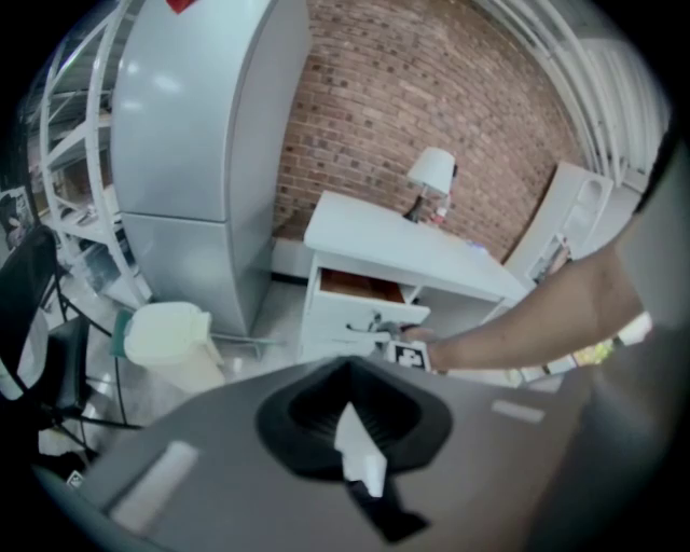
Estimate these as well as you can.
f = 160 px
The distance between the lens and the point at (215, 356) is 59.1 centimetres.
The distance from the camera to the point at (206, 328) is 41.6 centimetres.
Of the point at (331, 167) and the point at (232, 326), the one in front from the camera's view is the point at (232, 326).
